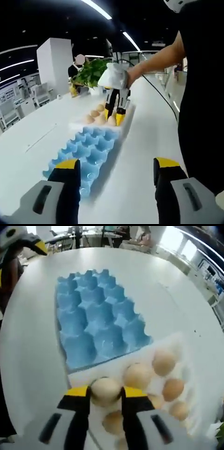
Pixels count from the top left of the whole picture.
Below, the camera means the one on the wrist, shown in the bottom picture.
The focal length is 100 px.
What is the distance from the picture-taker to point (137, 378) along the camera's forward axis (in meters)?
0.12

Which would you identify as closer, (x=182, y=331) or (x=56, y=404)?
(x=56, y=404)

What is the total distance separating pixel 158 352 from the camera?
150 millimetres

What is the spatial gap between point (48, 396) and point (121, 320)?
0.18m

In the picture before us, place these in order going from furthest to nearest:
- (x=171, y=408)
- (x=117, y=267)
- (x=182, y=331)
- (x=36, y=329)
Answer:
1. (x=117, y=267)
2. (x=182, y=331)
3. (x=36, y=329)
4. (x=171, y=408)

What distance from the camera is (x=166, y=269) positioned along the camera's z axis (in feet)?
1.48

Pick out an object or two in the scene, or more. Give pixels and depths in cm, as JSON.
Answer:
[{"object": "white tray", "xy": [179, 343], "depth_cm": 17.6}, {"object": "egg", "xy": [105, 390], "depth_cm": 9.3}]

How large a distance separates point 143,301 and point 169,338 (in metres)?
0.12

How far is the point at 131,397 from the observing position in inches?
3.10

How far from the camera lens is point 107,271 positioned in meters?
0.23

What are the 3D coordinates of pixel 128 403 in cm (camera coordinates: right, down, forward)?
(1.5, 5.7, 7.1)

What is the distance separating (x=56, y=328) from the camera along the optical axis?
17.2cm

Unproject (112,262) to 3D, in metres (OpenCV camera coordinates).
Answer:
(0.007, -0.321, 0.327)

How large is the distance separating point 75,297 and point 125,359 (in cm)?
15.0

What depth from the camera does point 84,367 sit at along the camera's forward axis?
12.6 centimetres

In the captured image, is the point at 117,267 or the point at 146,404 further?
the point at 117,267

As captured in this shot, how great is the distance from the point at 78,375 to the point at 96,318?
9.7 centimetres

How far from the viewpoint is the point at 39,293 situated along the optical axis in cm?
20.4
